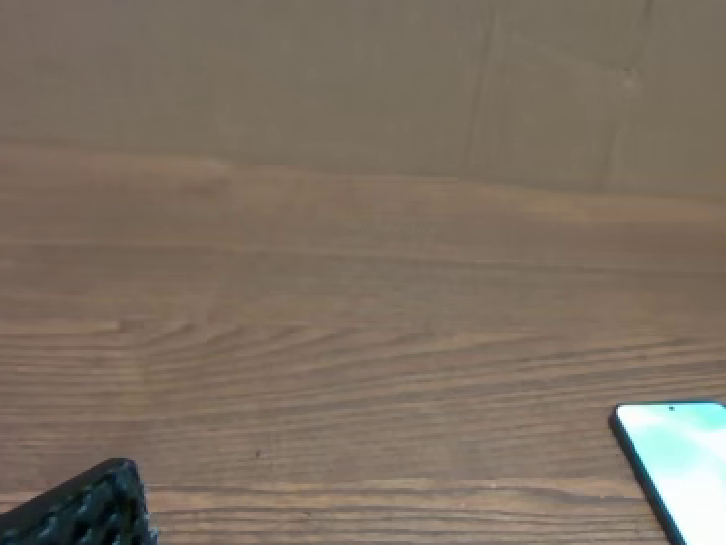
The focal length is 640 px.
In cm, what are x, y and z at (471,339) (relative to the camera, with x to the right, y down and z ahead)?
(7.0, 4.3, 40.7)

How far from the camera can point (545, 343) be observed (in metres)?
0.408

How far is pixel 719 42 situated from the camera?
561 mm

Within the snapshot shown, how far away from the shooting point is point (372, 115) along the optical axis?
1.939ft

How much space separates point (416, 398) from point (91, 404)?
0.165 metres

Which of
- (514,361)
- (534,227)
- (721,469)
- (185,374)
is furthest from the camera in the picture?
(534,227)

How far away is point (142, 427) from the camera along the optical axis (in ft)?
1.082

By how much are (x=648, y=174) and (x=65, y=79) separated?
0.544 m

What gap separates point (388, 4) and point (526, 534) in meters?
0.437

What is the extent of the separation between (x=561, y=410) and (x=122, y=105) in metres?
0.449

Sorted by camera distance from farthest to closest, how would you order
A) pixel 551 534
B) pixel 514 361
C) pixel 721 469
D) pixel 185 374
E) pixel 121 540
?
pixel 514 361 > pixel 185 374 > pixel 721 469 > pixel 551 534 > pixel 121 540

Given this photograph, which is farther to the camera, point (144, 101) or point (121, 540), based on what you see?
point (144, 101)

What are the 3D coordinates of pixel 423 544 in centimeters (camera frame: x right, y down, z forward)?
(2.7, 11.9, 27.9)

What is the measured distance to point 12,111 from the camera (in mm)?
583

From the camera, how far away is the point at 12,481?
0.300m

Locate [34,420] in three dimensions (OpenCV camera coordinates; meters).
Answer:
(-0.155, 0.071, 0.331)

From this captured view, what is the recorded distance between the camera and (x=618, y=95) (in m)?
0.585

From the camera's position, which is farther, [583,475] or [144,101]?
[144,101]

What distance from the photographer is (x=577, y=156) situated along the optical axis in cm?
61.4

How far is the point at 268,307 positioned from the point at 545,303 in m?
0.193

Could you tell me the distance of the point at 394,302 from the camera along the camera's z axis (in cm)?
43.8

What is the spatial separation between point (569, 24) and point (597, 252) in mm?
210

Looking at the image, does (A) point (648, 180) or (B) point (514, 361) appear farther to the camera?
(A) point (648, 180)
